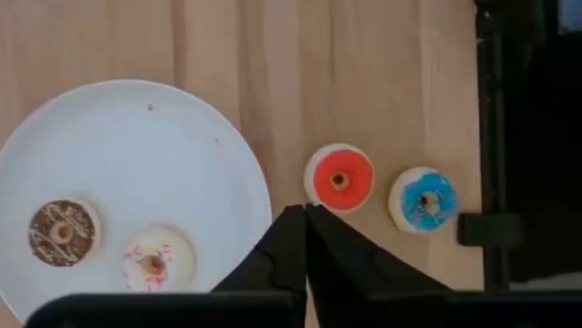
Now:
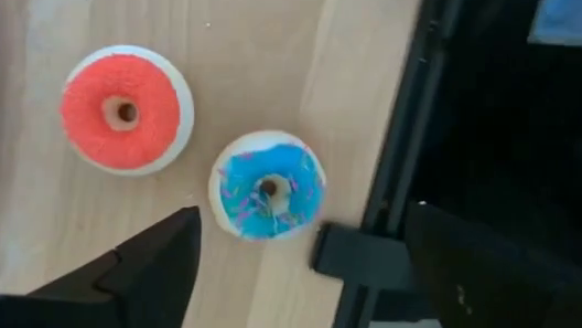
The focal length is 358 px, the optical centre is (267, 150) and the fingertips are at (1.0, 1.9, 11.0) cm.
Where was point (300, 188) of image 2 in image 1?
[444, 196]
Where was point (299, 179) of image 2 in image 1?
[442, 191]
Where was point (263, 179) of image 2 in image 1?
[421, 195]
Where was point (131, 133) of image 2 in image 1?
[346, 190]
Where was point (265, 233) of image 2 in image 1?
[432, 226]
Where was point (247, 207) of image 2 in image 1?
[417, 213]
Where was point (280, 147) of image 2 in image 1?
[426, 176]
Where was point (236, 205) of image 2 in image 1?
[411, 214]
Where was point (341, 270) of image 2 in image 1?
[479, 241]
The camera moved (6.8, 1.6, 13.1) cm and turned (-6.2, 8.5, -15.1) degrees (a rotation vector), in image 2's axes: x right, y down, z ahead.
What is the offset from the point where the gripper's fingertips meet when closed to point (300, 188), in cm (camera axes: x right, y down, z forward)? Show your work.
In image 1: (444, 196)
Lens distortion: small
Corrected for the turn = (444, 196) rotated by (6.2, -8.5, 15.1) degrees = (369, 191)
Disparity in x = 369 − 300 = 69 px
Pixels from centre = 369 − 267 = 102 px
Depth = (focal length × move right − pixels from centre × move ahead) / disparity = (358 × 6.8 − 102 × 13.1) / 69 = (2434.4 − 1336.2) / 69 = 1098.2 / 69 = 15.9 cm
Right of the camera = (x − centre x) × depth / focal length = (300 − 267) × 15.9 / 358 = 1.5 cm
Down from the camera = (y − centre y) × depth / focal length = (188 − 150) × 15.9 / 358 = 1.7 cm
From the fingertips = (right, down, depth) − fingertips = (1.5, 1.7, 15.9) − (1.0, 1.9, 11.0) = (0.5, -0.2, 4.9) cm
Is that point where the fingertips would close? no
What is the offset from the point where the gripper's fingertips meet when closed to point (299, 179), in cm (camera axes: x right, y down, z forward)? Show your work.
In image 1: (442, 191)
Lens distortion: small
Corrected for the turn = (442, 191) rotated by (6.2, -8.5, 15.1) degrees = (369, 186)
Disparity in x = 369 − 299 = 70 px
Pixels from centre = 369 − 267 = 102 px
Depth = (focal length × move right − pixels from centre × move ahead) / disparity = (358 × 6.8 − 102 × 13.1) / 70 = (2434.4 − 1336.2) / 70 = 1098.2 / 70 = 15.7 cm
Right of the camera = (x − centre x) × depth / focal length = (299 − 267) × 15.7 / 358 = 1.4 cm
Down from the camera = (y − centre y) × depth / focal length = (179 − 150) × 15.7 / 358 = 1.3 cm
From the fingertips = (right, down, depth) − fingertips = (1.4, 1.3, 15.7) − (1.0, 1.9, 11.0) = (0.4, -0.6, 4.7) cm
Is that point where the fingertips would close? no
